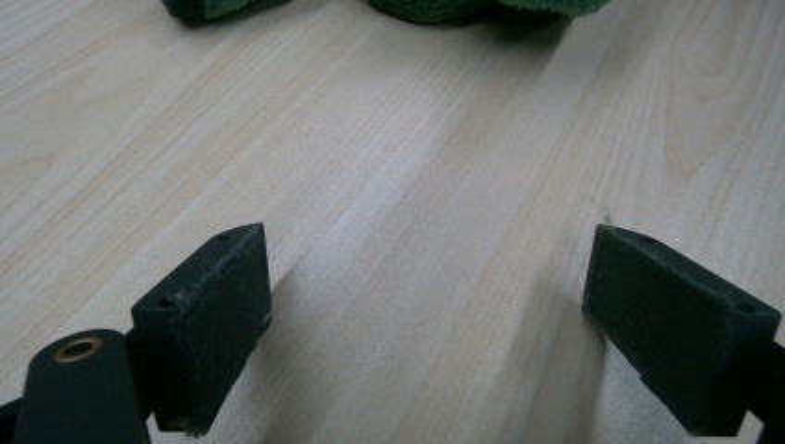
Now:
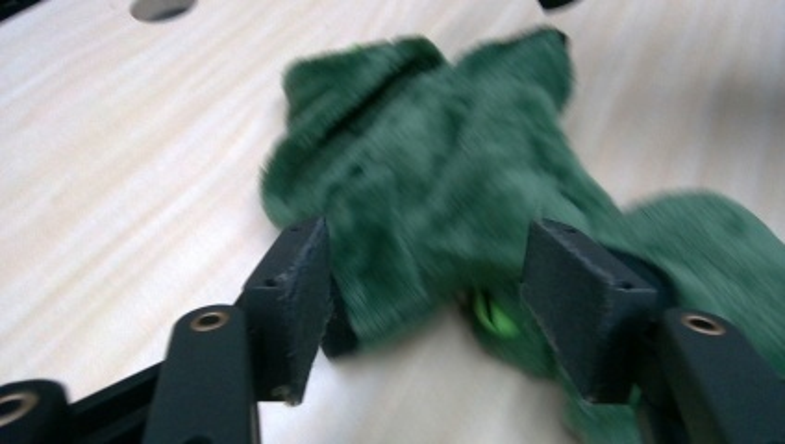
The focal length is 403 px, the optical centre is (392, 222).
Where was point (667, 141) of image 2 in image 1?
out of view
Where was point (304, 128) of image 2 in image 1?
out of view
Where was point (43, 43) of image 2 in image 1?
out of view
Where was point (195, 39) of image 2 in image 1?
out of view
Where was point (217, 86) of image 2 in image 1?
out of view
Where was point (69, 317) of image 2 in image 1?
out of view
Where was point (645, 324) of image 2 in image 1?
on the gripper
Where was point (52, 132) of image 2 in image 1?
out of view
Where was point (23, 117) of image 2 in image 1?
out of view
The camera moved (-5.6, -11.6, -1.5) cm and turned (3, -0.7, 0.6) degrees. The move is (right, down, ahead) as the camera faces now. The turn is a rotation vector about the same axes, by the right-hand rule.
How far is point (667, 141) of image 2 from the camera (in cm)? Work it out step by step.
In image 1: out of view, so can't triangulate
Estimated depth ≈ 22.9 cm
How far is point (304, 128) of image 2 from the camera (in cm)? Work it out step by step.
In image 1: out of view, so can't triangulate
Estimated depth ≈ 19.1 cm
